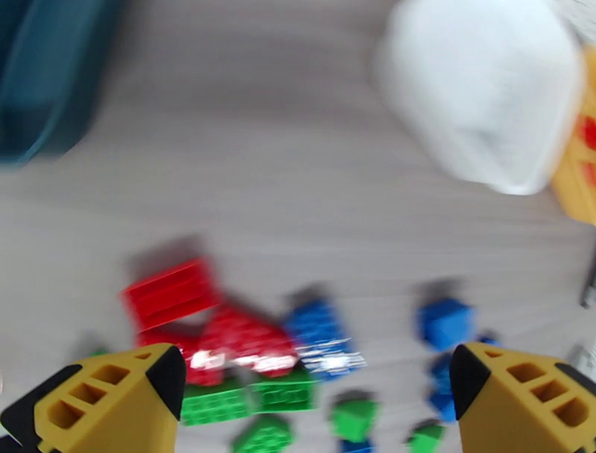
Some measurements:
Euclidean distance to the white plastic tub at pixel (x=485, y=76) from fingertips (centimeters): 29.7
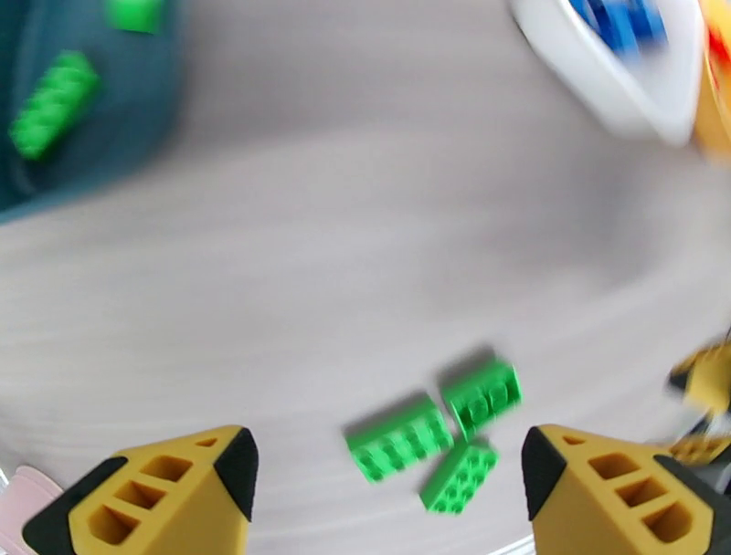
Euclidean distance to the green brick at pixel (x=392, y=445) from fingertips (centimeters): 14.2
